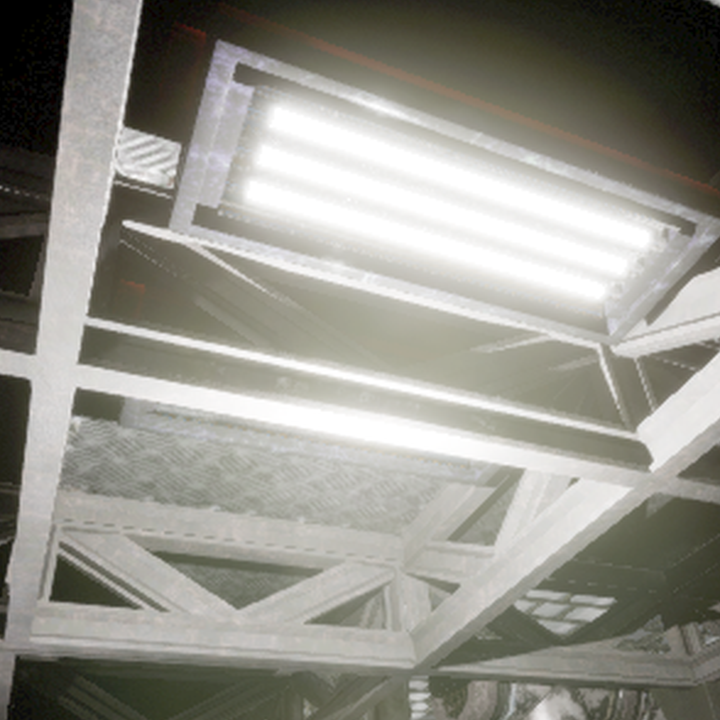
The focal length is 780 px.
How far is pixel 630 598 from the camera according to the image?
16.3ft

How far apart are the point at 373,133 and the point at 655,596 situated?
407cm

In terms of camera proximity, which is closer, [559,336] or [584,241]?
[584,241]

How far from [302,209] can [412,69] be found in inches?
21.2

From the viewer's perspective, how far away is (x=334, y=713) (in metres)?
4.94

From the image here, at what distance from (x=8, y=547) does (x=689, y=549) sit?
419 cm

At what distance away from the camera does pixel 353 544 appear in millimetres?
4471

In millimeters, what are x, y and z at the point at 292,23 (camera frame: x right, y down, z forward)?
(-181, -922, 2293)

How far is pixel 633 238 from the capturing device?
247 centimetres

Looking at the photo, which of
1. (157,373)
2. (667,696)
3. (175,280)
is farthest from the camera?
(667,696)

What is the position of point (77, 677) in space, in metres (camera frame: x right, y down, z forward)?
(-1.96, 2.22, 5.34)

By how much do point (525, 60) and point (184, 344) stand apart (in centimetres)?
131

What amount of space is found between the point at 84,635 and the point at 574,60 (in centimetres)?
315

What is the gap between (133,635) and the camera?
12.1 feet

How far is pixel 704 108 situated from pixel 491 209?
80 cm

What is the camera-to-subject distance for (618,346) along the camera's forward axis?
3.03m

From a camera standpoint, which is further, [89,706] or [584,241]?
[89,706]

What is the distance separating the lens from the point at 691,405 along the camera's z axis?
2634mm

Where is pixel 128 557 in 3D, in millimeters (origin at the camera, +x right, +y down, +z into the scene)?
(-1164, 1014, 3939)

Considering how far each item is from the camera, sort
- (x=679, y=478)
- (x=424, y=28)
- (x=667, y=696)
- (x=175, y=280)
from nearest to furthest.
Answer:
(x=424, y=28) → (x=175, y=280) → (x=679, y=478) → (x=667, y=696)

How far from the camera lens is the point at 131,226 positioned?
8.30 feet

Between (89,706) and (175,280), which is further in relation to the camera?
(89,706)

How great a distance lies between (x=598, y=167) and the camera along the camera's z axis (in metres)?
2.28
